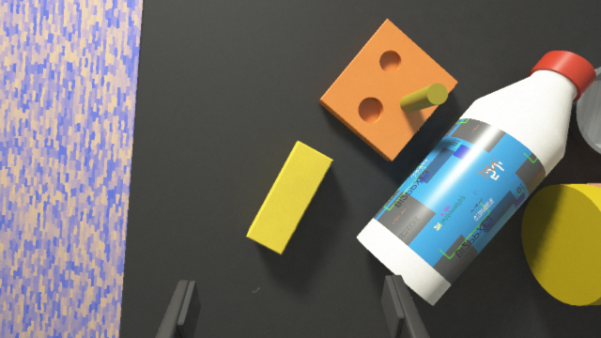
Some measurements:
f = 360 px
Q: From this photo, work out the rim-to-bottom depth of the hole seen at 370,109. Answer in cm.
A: 0.7
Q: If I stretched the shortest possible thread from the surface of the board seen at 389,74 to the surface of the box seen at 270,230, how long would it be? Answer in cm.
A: 2.4
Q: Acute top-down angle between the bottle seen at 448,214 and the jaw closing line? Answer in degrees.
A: 48
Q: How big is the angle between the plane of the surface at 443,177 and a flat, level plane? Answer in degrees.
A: 49
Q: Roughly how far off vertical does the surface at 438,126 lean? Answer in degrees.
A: 90
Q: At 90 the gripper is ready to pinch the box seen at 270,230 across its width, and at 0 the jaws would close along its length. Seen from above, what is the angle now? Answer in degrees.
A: 60
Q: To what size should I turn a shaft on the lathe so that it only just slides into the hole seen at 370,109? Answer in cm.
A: 1.6
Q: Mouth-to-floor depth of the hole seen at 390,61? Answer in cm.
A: 0.5
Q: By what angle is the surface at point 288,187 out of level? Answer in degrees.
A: 0
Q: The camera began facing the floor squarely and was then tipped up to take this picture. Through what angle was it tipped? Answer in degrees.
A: 5
